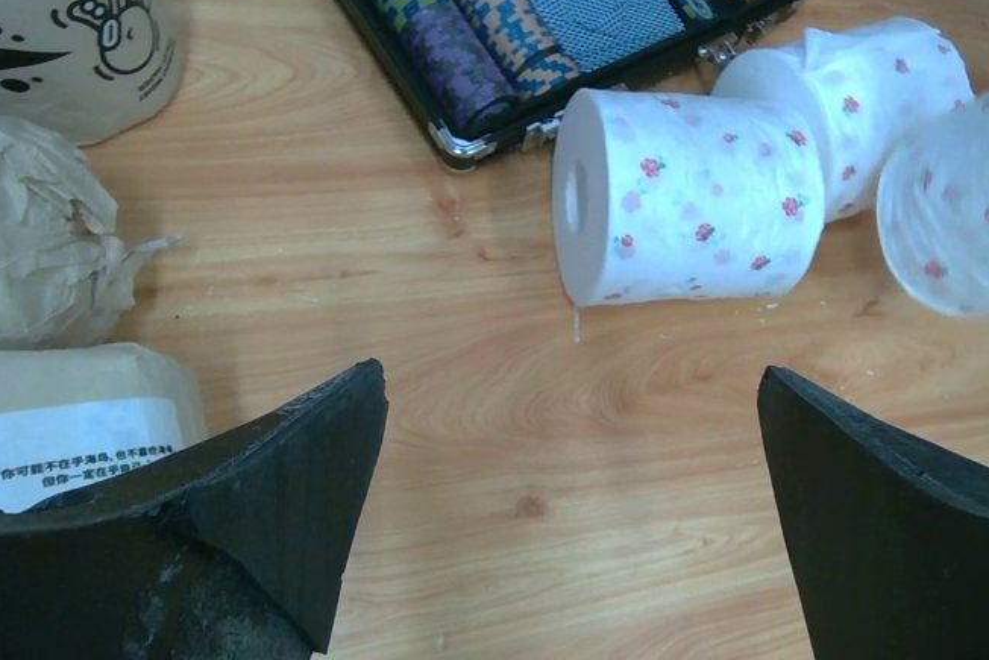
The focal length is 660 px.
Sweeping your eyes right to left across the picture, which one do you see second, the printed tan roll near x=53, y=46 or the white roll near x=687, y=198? The printed tan roll
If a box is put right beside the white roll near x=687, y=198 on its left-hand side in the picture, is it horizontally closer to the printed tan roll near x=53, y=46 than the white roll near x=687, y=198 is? Yes
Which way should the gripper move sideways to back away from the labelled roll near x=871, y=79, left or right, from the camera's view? Left
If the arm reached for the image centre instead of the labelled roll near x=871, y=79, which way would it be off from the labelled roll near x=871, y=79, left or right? Left
